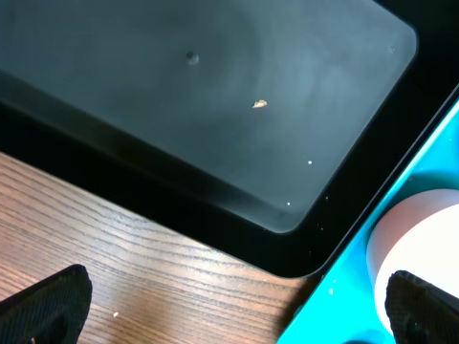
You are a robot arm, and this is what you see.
Prompt: The black tray at pixel 263,180 is on the left or the right of the end effector?
Response: Right

Prompt: With 20 cm more along my pointing direction, would I still be short of the black tray at pixel 263,180? True or false?
Response: False

